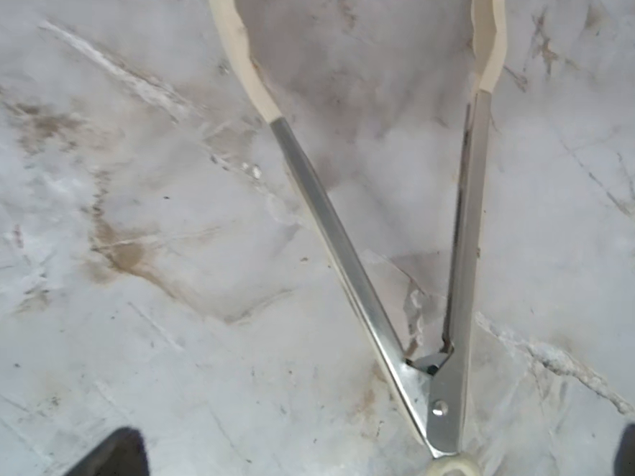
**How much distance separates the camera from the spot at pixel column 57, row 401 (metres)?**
0.226 metres.

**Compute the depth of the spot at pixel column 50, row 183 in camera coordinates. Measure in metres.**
0.219 metres.

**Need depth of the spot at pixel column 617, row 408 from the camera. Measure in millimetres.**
249 millimetres.

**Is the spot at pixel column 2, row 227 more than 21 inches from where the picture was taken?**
No.

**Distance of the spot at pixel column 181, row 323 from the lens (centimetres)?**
22.8 centimetres.

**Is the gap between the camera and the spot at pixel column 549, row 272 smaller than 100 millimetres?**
No.

